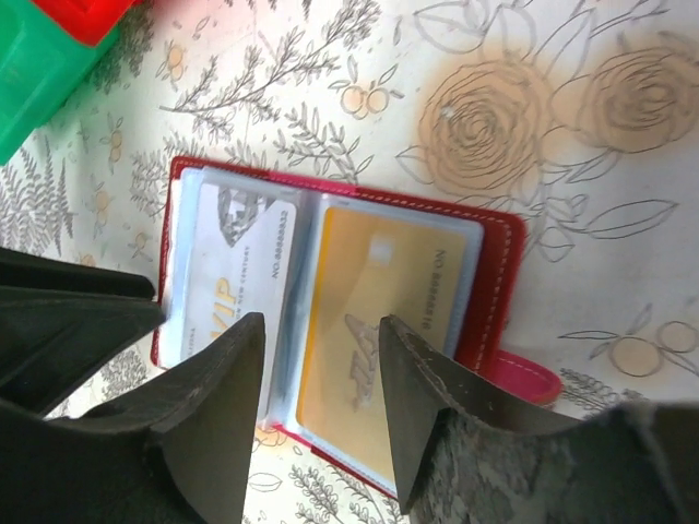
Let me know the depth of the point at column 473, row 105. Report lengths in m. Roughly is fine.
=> approximately 0.15m
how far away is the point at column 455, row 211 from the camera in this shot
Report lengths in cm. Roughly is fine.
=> approximately 15cm
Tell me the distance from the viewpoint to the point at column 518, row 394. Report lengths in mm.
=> approximately 141mm
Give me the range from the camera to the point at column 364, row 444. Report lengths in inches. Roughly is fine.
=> approximately 6in
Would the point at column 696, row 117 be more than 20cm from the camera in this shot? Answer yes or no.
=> no
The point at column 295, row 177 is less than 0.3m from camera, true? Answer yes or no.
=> yes
